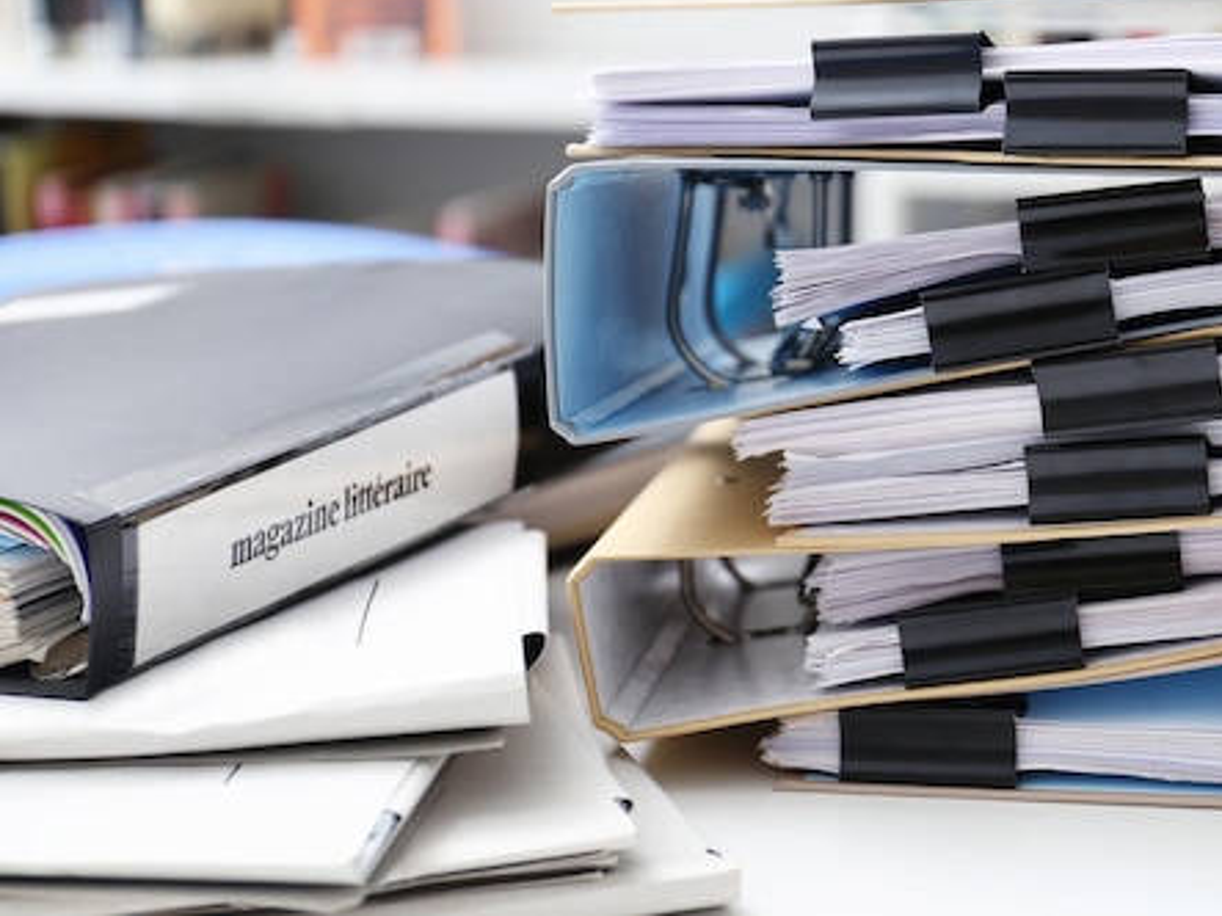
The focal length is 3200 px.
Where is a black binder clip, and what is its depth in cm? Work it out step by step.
Position in the image: (1129, 387)
Edges: (1038, 398), (1220, 379)
Span in pixels = sqrt((1220 - 1038)^2 + (398 - 379)^2) = 183 px
Physical span: about 4.5 cm
Depth = focal length * physical span / span in pixels = 3200 * 4.5 / 183 = 78.7 cm
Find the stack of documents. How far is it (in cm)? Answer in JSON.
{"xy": [1212, 73], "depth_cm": 77.5}
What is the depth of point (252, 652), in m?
0.766
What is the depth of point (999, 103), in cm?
78.2
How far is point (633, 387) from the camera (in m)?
0.863
